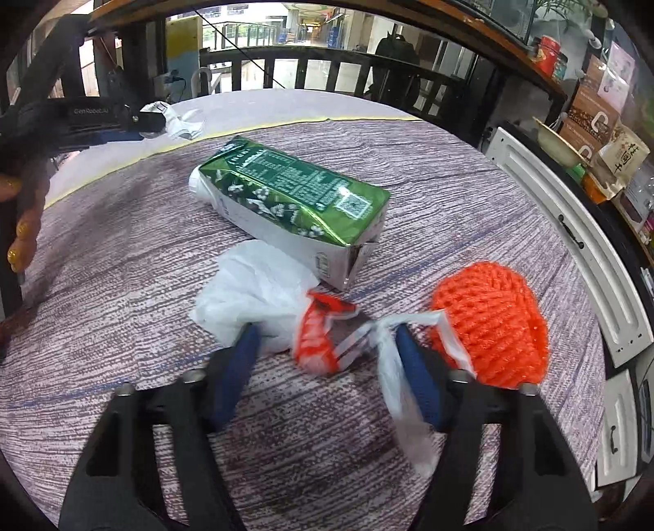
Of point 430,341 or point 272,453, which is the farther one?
point 430,341

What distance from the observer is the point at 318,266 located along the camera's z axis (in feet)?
0.418

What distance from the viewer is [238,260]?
0.121 metres

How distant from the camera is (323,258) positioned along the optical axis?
0.120m

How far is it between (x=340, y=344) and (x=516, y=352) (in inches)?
3.48

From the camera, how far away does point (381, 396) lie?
113 millimetres

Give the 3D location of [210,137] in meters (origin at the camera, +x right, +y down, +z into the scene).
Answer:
(-0.143, -0.154, 0.253)

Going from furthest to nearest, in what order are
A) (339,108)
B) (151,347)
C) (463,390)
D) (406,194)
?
1. (339,108)
2. (406,194)
3. (151,347)
4. (463,390)

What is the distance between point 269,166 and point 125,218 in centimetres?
14.6

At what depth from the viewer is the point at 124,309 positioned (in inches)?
4.66

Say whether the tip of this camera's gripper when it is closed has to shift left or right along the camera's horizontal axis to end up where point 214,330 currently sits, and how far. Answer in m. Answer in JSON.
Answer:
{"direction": "left", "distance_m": 0.054}

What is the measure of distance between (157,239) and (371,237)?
14.9cm

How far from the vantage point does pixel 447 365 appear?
0.079 metres

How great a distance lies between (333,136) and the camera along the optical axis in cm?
27.9

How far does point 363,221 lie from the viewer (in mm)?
112

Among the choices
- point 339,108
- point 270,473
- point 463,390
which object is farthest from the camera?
point 339,108

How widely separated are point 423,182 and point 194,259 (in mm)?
224

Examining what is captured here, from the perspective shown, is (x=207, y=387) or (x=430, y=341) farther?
(x=430, y=341)

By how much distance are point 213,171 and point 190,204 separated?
0.196 feet

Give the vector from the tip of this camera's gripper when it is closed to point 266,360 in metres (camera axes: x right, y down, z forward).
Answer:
(-0.033, 0.012, -0.011)

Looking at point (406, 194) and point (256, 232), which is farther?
point (406, 194)

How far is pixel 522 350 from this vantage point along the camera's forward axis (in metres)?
0.091

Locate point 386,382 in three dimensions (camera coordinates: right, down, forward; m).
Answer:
(0.028, 0.058, 0.111)

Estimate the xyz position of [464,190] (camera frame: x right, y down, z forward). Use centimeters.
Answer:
(15.5, -8.5, 24.9)

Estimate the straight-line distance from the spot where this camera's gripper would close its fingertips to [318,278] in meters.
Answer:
0.030

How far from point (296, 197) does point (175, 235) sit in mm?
104

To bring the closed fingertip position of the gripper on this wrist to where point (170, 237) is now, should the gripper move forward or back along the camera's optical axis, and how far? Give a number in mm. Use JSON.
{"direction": "forward", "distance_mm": 27}
